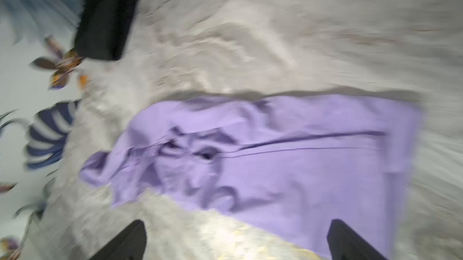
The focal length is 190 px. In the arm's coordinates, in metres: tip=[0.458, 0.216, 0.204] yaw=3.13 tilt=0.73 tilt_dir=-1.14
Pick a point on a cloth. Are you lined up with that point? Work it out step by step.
Cloth: at (291, 163)
Going straight down, the gripper lands at: (289, 186)
Offset right in the picture ≈ 0.003 m
Offset up in the picture ≈ 0.029 m
Picture right, in the arm's axes = (cos(yaw), sin(yaw)) = (cos(3.13), sin(3.13)) = (-1.000, 0.012)
Picture up, in the arm's axes = (-sin(yaw), cos(yaw)) = (-0.012, -1.000)
Move = offset right · picture right + offset up · picture up = 0.003 · (-1.000, 0.012) + 0.029 · (-0.012, -1.000) = (-0.003, -0.029) m
New position = tip + move = (0.458, 0.216) + (-0.003, -0.029) = (0.455, 0.187) m
Length of the move = √((-0.003)² + (-0.029)²) = 0.029 m
Lined up (within 0.02 m)? 0.029 ≥ 0.02, so no
